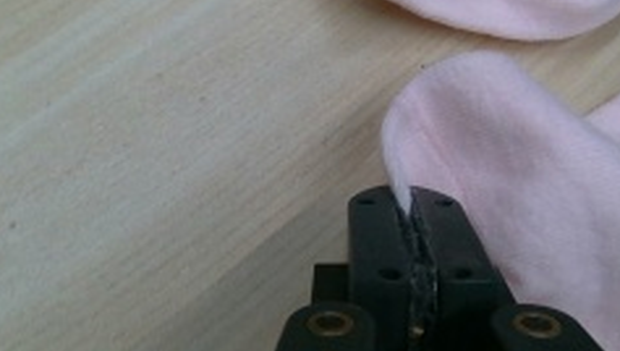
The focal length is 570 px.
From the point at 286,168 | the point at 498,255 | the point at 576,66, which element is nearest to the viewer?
the point at 498,255

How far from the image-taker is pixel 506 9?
0.431 feet

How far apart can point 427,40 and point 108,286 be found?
0.09 m

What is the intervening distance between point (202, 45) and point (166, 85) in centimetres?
1.2

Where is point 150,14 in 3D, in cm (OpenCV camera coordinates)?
(-3.4, -3.4, 12.6)

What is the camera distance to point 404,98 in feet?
0.34

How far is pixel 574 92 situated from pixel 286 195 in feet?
0.25

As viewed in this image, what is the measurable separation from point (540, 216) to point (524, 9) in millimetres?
58

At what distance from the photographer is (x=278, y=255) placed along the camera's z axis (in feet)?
0.37

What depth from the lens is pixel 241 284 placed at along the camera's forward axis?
4.28 inches

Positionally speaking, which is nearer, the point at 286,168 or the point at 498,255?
the point at 498,255

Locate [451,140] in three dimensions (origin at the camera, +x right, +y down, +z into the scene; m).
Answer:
(0.026, -0.006, 0.103)

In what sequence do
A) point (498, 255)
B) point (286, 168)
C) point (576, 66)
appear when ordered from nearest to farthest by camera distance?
point (498, 255) < point (286, 168) < point (576, 66)

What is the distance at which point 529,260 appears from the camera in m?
0.10

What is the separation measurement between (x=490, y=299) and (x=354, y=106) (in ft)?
0.21

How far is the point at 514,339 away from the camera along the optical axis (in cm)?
6.5

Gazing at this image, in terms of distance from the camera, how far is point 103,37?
0.401ft

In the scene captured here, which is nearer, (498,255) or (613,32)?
(498,255)

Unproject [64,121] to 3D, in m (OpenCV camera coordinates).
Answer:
(-0.048, -0.010, 0.115)

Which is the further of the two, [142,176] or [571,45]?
[571,45]

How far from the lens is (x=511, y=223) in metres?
0.10

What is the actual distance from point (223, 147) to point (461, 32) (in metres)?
0.07

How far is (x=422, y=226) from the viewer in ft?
0.29
